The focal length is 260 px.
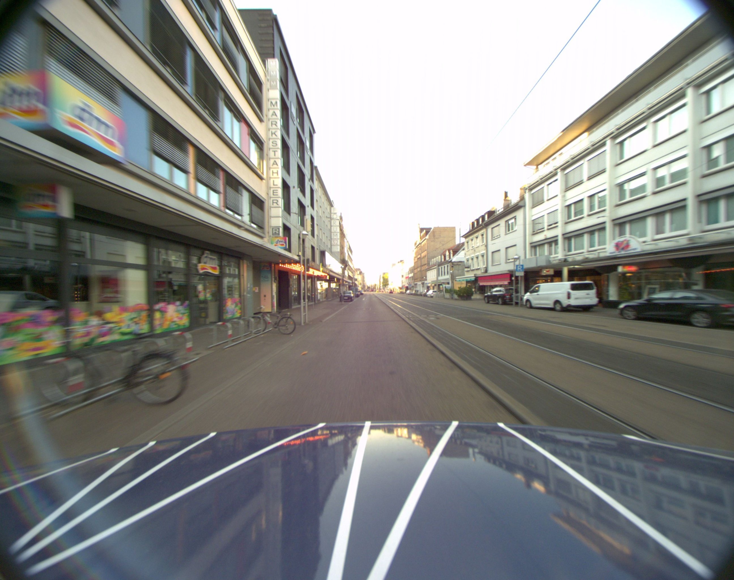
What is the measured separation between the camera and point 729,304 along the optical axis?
29.7 feet

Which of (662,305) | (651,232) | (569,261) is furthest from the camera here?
(569,261)

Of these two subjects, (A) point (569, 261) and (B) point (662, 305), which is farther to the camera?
(A) point (569, 261)

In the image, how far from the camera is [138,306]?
7.43 metres

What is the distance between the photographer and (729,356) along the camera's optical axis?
5925 millimetres

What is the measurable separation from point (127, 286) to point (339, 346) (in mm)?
6069

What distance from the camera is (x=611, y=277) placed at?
17.8 metres

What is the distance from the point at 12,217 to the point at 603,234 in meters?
27.4

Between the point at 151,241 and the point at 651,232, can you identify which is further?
the point at 651,232

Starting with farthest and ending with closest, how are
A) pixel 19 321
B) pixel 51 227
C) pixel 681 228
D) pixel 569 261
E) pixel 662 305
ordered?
pixel 569 261, pixel 681 228, pixel 662 305, pixel 19 321, pixel 51 227

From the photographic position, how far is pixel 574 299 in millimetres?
15946

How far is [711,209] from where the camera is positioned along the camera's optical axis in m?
13.0

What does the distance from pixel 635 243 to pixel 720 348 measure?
10834 millimetres

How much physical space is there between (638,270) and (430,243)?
60357 mm

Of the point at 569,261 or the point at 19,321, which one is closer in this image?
the point at 19,321

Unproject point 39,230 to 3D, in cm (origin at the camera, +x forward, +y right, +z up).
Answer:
(515, -658, 124)

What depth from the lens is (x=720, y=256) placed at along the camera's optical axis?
12119 millimetres

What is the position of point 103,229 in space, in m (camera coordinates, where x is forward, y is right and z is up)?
(6.42, -6.59, 1.58)

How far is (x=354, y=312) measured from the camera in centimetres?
1908

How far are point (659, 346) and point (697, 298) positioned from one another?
600cm

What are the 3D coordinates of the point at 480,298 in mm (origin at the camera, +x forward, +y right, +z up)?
(38817, 16816, -763)

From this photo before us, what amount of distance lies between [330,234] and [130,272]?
121 ft

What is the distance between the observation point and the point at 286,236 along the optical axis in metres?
20.7
